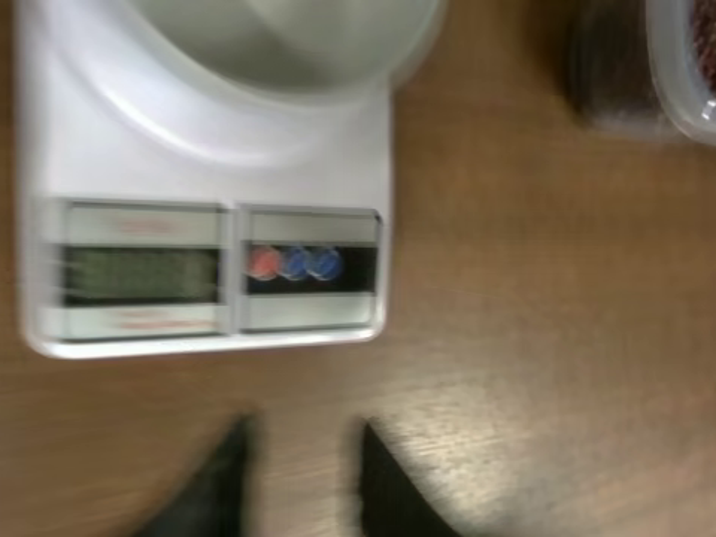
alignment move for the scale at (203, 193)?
Left 0.044 m, then up 0.013 m
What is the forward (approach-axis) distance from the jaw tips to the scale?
Approximately 0.122 m
